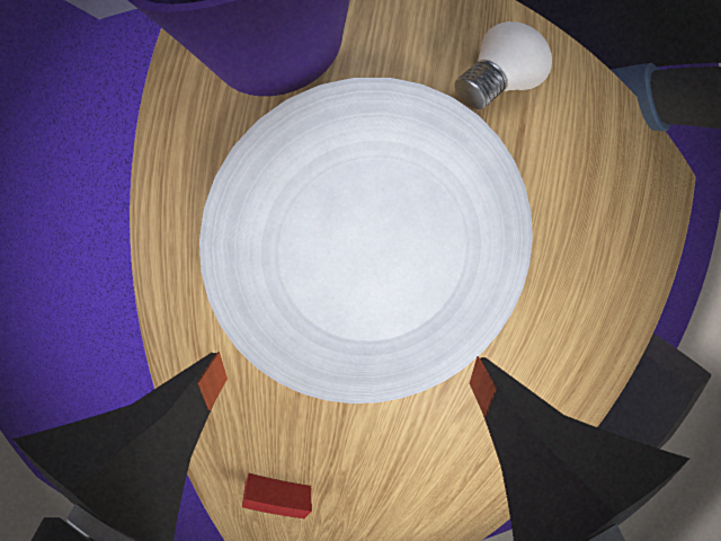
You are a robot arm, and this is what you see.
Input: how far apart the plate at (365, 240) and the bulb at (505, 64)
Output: roughly 0.151 m
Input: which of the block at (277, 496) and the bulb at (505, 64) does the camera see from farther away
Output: the block
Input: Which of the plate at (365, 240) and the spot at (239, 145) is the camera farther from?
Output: the plate at (365, 240)
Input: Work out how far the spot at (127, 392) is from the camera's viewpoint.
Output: roughly 1.031 m
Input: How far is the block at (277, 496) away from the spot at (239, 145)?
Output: roughly 0.363 m
